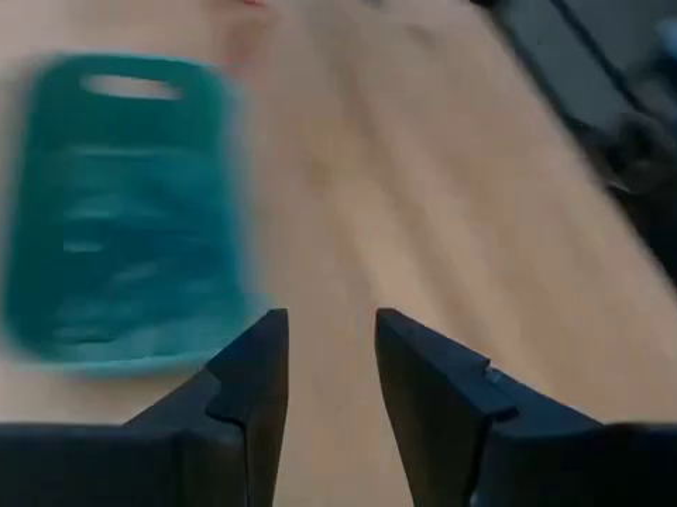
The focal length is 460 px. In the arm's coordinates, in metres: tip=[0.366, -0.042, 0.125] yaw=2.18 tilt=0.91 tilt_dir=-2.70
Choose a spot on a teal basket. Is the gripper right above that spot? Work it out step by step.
Teal basket: at (127, 300)
Where the gripper would land: (260, 434)
Offset right in the picture ~ -0.068 m
Offset up in the picture ~ 0.057 m
Picture right, in the arm's axes = (cos(yaw), sin(yaw)) = (cos(2.18), sin(2.18)) = (-0.572, 0.820)
Picture up, in the arm's axes = (-sin(yaw), cos(yaw)) = (-0.820, -0.572)
Move = offset right * picture right + offset up * picture up = -0.068 * (-0.572, 0.820) + 0.057 * (-0.820, -0.572) = (-0.008, -0.088) m
Target = tip + move = (0.366, -0.042) + (-0.008, -0.088) = (0.358, -0.130) m
Distance to move = sqrt((-0.008)**2 + (-0.088)**2) = 0.088 m
Lined up (within 0.02 m)? 0.088 >= 0.02, so no
